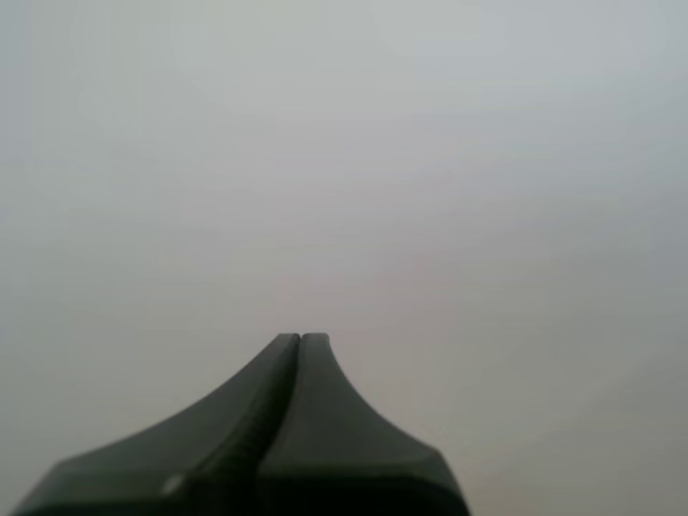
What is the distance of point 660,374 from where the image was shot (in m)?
0.409

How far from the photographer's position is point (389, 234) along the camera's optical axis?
1.224 feet

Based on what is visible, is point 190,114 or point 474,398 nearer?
point 190,114

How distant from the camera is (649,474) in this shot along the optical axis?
17.19 inches

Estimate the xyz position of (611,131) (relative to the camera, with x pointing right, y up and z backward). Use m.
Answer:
(0.222, 0.107, -0.355)

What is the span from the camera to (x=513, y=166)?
0.360 meters

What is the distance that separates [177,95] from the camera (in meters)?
0.343

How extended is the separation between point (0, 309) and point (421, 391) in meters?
0.404

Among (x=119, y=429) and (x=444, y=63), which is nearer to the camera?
(x=444, y=63)

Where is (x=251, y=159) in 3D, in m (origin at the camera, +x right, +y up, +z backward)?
(-0.085, 0.082, -0.354)

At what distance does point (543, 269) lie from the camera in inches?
15.05

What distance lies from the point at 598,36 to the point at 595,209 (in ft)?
0.472

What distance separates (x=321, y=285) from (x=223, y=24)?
234mm

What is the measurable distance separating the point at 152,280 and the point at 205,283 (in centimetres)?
4.9

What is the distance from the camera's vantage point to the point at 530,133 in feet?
1.160

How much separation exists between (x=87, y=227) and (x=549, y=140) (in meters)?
0.409

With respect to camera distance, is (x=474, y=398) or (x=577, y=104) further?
(x=474, y=398)

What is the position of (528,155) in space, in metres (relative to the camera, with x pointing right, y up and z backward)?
(0.152, 0.087, -0.357)

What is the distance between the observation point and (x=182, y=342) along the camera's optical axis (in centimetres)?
39.6

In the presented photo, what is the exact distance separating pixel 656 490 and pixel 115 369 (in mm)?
572

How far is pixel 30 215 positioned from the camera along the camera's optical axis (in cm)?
36.2
